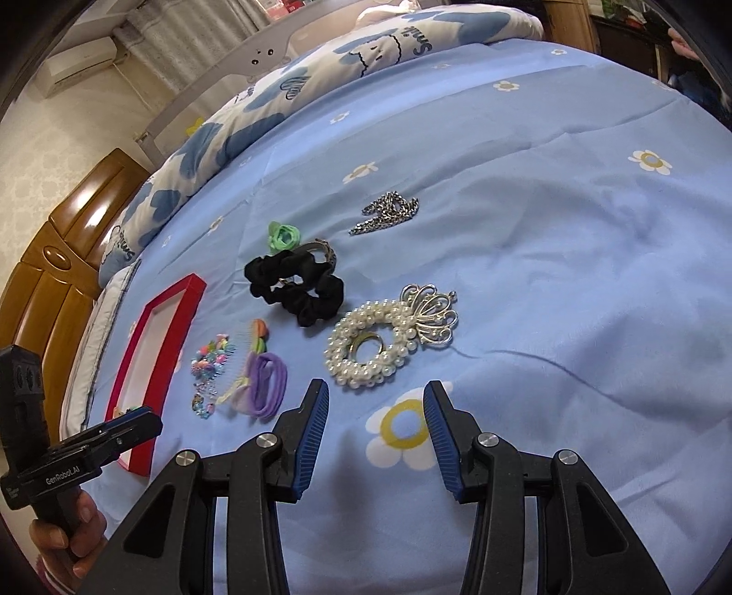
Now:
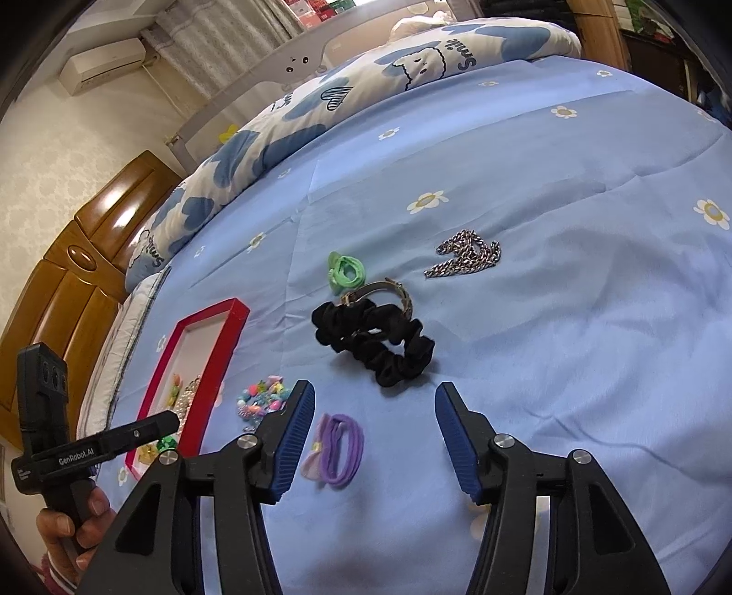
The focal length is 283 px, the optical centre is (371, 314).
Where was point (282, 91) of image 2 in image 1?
[248, 83]
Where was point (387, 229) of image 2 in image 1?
[323, 200]
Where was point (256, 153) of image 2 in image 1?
[219, 144]
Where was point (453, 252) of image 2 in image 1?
[376, 212]
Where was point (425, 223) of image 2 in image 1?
[354, 190]
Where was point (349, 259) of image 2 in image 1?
[287, 227]
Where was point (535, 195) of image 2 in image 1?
[458, 156]
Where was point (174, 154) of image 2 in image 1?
[143, 150]
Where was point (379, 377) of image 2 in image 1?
[299, 319]
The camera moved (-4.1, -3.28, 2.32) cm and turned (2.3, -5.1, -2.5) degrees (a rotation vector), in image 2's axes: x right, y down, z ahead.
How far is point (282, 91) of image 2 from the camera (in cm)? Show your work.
Same point in image 1: (248, 83)
Lens distortion: too large to triangulate
Depth ≈ 109.7 cm
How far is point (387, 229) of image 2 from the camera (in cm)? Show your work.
Same point in image 1: (323, 200)
Lens distortion: too large to triangulate
Depth ≈ 29.9 cm
